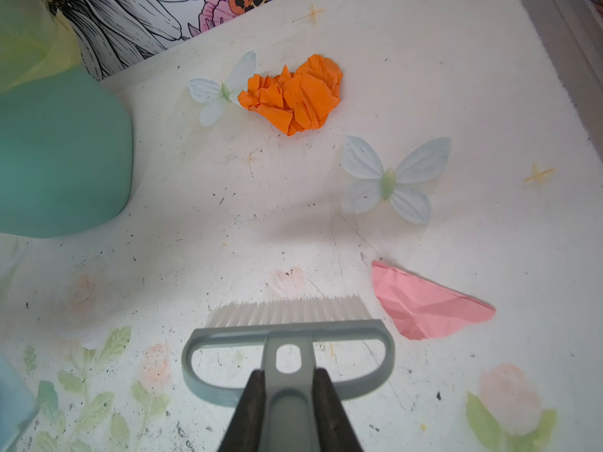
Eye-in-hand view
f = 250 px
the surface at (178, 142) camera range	34.0cm
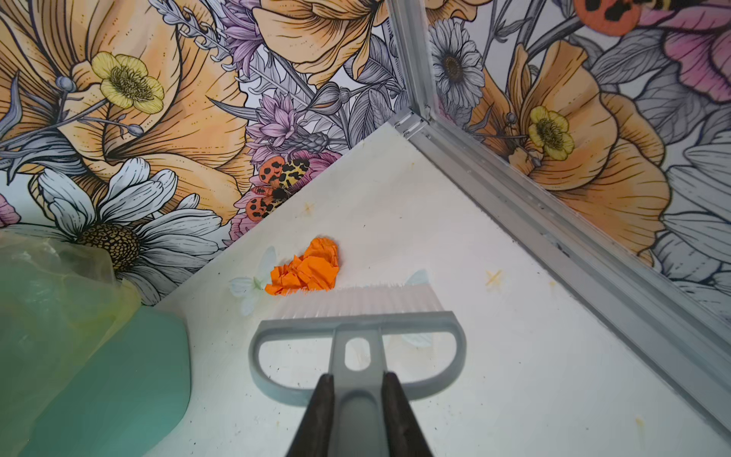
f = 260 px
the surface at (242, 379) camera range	36.2cm
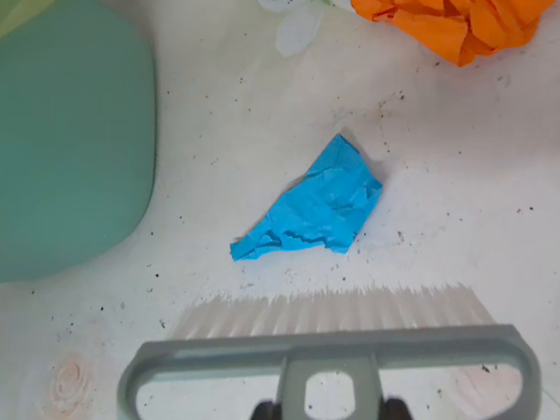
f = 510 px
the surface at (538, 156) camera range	24.2cm
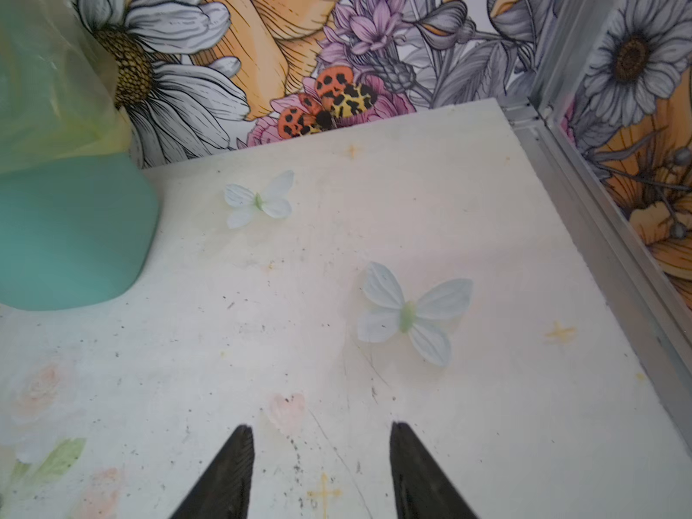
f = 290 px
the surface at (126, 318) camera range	31.7cm
